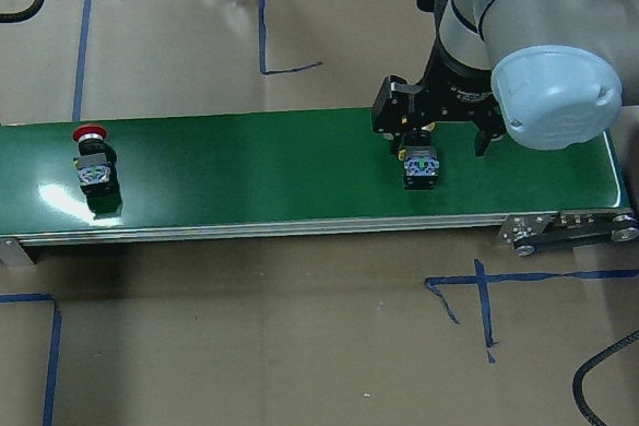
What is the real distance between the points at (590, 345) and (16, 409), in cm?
62.9
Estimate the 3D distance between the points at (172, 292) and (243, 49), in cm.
36.9
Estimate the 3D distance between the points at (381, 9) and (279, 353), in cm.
52.1
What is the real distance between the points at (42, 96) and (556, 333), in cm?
71.7
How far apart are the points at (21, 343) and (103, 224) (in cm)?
16.7
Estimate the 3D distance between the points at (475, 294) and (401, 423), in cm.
17.7
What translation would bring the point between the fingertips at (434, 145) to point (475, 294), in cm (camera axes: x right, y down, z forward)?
5.8, 15.9, 4.6
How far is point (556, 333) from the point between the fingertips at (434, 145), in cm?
24.7
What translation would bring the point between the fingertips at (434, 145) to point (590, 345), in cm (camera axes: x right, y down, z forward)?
17.0, 21.5, 0.4
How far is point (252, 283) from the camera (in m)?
0.889
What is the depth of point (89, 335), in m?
0.870
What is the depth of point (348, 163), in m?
0.869
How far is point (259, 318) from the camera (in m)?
0.871
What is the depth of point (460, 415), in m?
0.813
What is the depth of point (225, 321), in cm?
87.0
